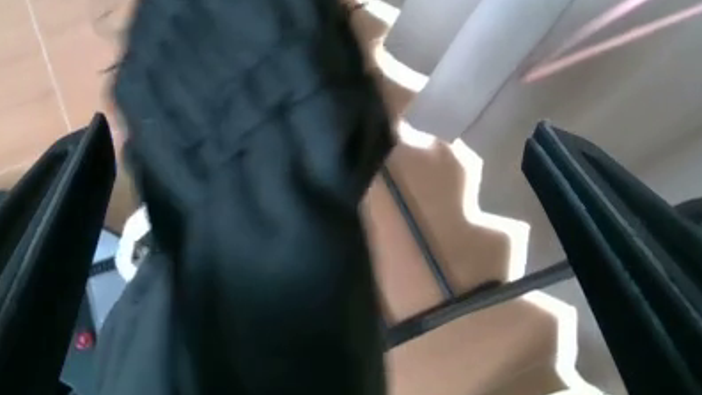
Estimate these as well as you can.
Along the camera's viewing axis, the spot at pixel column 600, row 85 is 0.92 m out.
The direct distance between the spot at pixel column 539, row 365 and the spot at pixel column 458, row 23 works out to 0.77 m.
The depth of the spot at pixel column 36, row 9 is 1.30 m.
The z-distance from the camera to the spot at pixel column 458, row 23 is 1.24 m.
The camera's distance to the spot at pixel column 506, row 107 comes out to 1.21 m.
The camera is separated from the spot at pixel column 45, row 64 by 1.26 m.
